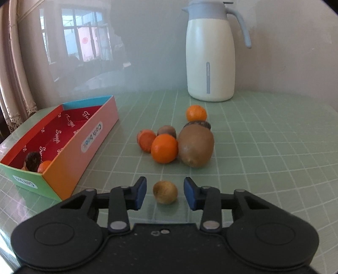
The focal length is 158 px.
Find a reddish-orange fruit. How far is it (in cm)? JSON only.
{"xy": [145, 139], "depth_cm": 22.4}
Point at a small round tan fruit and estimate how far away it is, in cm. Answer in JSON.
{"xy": [165, 192], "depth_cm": 15.0}
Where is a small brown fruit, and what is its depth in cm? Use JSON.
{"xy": [167, 131], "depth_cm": 22.8}
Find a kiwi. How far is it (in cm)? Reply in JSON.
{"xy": [195, 145], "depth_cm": 17.7}
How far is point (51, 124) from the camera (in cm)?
29.8
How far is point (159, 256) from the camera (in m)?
0.04
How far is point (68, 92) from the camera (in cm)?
53.1
